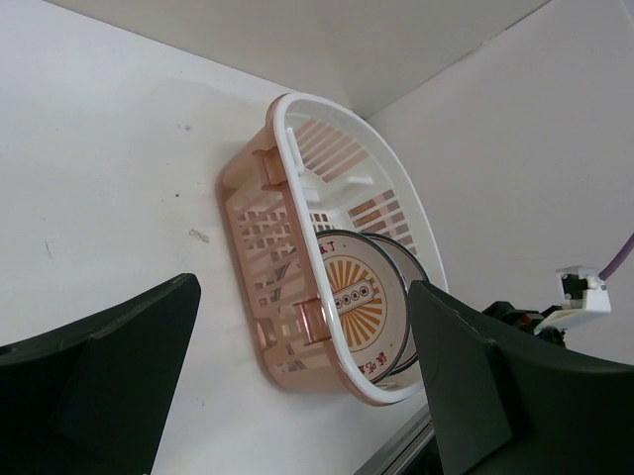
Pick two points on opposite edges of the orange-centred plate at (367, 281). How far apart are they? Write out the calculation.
Physical span ≈ 16.8 cm
Edges: (352, 231), (391, 370)
Span in pixels = sqrt((391 - 352)^2 + (370 - 231)^2) = 144 px
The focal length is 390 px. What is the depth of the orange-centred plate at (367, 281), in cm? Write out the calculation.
Distance from the camera = focal length * physical span / span in pixels = 390 * 16.8 / 144 = 45.5 cm
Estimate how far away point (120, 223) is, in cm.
44.0
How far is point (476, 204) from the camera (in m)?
0.896
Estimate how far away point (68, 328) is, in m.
0.093
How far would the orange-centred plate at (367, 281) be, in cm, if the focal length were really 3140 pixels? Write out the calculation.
Distance from the camera = focal length * physical span / span in pixels = 3140 * 16.8 / 144 = 366.3 cm
